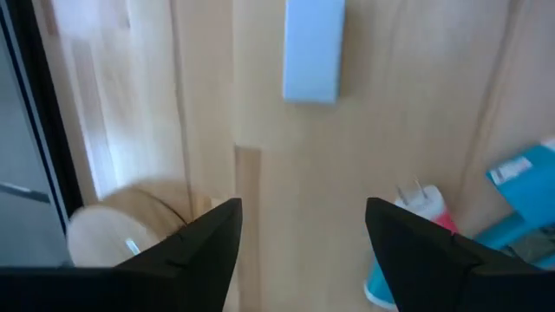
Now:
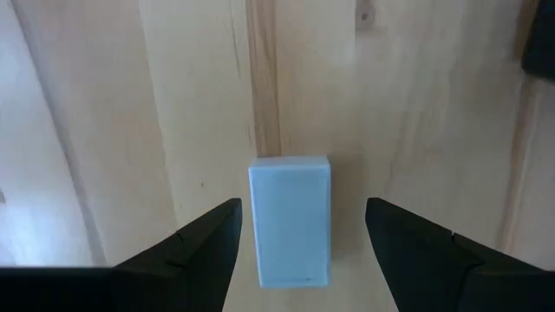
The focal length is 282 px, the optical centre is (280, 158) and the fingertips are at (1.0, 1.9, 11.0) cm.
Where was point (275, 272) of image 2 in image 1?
[295, 87]
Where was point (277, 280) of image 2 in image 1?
[295, 93]
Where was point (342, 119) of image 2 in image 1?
out of view
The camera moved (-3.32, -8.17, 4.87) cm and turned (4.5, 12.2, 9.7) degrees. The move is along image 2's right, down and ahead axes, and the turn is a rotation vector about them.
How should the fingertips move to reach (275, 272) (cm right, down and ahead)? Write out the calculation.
In image 1: (295, 87)
Lens distortion: small
Corrected for the turn = (295, 87) rotated by (-4.5, -12.2, -9.7) degrees = (225, 113)
Disparity in y = 113 - 272 = -159 px
Pixels from centre = 113 - 158 = -45 px
Depth = (focal length * move down - pixels from centre * move ahead) / disparity = (282 * (-8.17) - (-45) * 4.87) / (-159) = (-2303.94 - (-219.15)) / (-159) = -2084.79 / (-159) = 13.1 cm
Right of the camera = (x - centre x) * depth / focal length = (275 - 280) * 13.1 / 282 = -0.2 cm
Down from the camera = (y - centre y) * depth / focal length = (272 - 158) * 13.1 / 282 = 5.3 cm
Offset = (right, down, depth) - fingertips = (-0.2, 5.3, 13.1) - (1.0, 1.9, 11.0) = (-1.2, 3.4, 2.1) cm
Between the fingers? no
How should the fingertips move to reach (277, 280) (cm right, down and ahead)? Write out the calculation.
In image 1: (295, 93)
Lens distortion: small
Corrected for the turn = (295, 93) rotated by (-4.5, -12.2, -9.7) degrees = (226, 119)
Disparity in y = 119 - 280 = -161 px
Pixels from centre = 119 - 158 = -39 px
Depth = (focal length * move down - pixels from centre * move ahead) / disparity = (282 * (-8.17) - (-39) * 4.87) / (-161) = (-2303.94 - (-189.93)) / (-161) = -2114.01 / (-161) = 13.1 cm
Right of the camera = (x - centre x) * depth / focal length = (277 - 280) * 13.1 / 282 = -0.1 cm
Down from the camera = (y - centre y) * depth / focal length = (280 - 158) * 13.1 / 282 = 5.7 cm
Offset = (right, down, depth) - fingertips = (-0.1, 5.7, 13.1) - (1.0, 1.9, 11.0) = (-1.1, 3.8, 2.1) cm
Between the fingers? no
